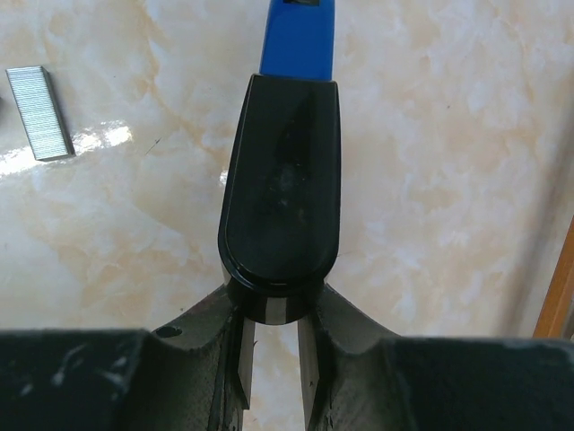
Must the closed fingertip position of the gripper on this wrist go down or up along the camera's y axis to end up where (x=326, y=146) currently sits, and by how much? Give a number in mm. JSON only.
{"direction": "up", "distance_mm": 40}

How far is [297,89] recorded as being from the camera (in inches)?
4.10

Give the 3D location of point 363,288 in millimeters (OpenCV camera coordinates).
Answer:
(46, 42, 211)

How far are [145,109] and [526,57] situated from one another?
25.3 centimetres

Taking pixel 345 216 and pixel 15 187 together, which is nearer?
pixel 15 187

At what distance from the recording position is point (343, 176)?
0.651 ft

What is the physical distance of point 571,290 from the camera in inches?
8.94

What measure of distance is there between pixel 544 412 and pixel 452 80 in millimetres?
231

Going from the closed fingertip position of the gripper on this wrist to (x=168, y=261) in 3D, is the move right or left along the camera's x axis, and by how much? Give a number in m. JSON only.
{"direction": "left", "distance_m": 0.054}

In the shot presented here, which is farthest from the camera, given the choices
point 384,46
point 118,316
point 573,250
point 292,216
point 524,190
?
point 524,190

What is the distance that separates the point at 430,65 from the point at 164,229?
18.1cm

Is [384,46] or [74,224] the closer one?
[74,224]

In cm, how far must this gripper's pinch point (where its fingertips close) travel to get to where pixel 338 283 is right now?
6.7

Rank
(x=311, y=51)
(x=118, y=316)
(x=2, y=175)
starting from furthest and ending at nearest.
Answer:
(x=118, y=316) → (x=2, y=175) → (x=311, y=51)

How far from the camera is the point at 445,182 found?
22.6cm

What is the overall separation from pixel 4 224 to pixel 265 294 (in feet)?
0.419

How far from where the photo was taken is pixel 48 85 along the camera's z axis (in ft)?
0.464

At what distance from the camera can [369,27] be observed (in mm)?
195

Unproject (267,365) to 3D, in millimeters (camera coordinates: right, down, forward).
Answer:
(-11, 81, 193)

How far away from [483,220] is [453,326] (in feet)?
0.250

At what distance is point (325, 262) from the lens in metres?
0.087

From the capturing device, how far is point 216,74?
0.168 metres

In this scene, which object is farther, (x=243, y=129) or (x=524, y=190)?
(x=524, y=190)

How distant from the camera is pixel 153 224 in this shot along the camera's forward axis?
0.165 meters

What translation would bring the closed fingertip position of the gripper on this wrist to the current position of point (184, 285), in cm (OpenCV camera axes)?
(-4.7, 1.3, 2.4)

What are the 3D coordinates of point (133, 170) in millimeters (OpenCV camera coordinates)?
(-70, -22, 159)

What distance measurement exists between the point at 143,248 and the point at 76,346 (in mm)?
140
